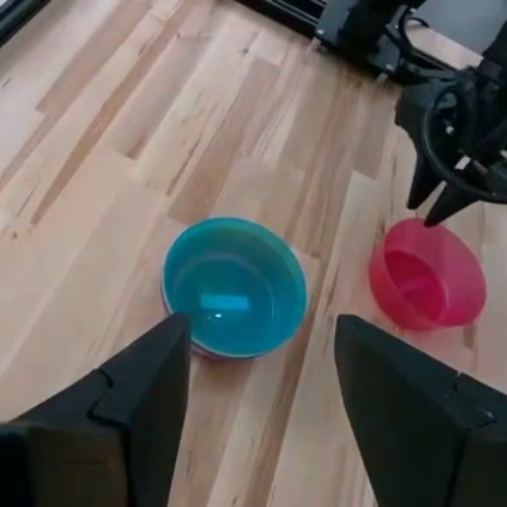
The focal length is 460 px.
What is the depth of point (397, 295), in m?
0.44
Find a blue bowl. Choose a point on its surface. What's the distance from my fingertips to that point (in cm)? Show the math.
Where the fingertips would meet: pixel (272, 337), depth ≈ 11.0 cm
Blue bowl: pixel (234, 279), depth ≈ 41.8 cm
Forward = object depth - fingertip depth = 41.8 - 11.0 = 30.8 cm
Right of the fingertips ≈ -0.6 cm
Down from the fingertips ≈ 0.1 cm
Distance = √(forward² + right² + down²) = √(30.8² + (-0.6)² + 0.1²) = 30.8 cm
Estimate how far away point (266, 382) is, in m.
0.40
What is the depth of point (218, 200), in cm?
47.2
